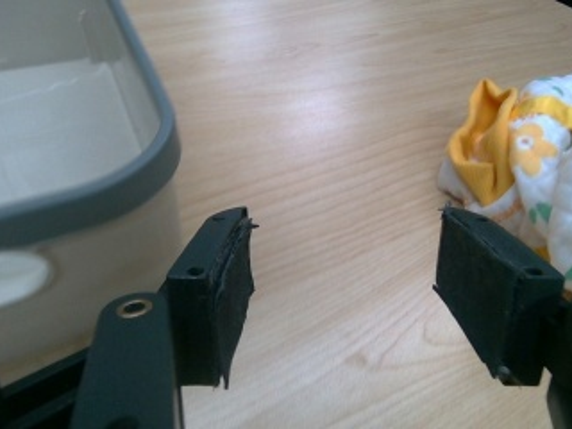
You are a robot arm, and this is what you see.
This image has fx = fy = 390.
which one closer to camera, the spot at pixel column 385, row 38 or the grey-rimmed beige plastic tub at pixel column 50, row 210?
[a] the grey-rimmed beige plastic tub at pixel column 50, row 210 [b] the spot at pixel column 385, row 38
-> a
If I'm looking through this camera, how far away is the spot at pixel column 499, row 27?
[a] 0.438 meters [b] 3.120 meters [c] 0.843 meters [d] 1.621 meters
-> a
What is the Euclidean distance between the spot at pixel column 329, row 79 and the grey-rimmed beige plastic tub at pixel column 50, row 210?
[a] 0.570 meters [b] 0.270 meters
-> b
I need to know which of the spot at pixel column 329, row 79 and the spot at pixel column 353, row 134 is farther from the camera.
[a] the spot at pixel column 329, row 79 [b] the spot at pixel column 353, row 134
-> a
What is the depth value of the spot at pixel column 149, row 161?
[a] 0.211 meters [b] 0.094 meters [c] 0.141 meters
-> c
Let me know whether the spot at pixel column 388, row 206 is farther from the camera than 0.43 meters.
[a] No [b] Yes
-> a
What's the camera depth reading for the spot at pixel column 138, row 218?
[a] 0.052 meters [b] 0.154 meters [c] 0.090 meters [d] 0.031 meters
-> b
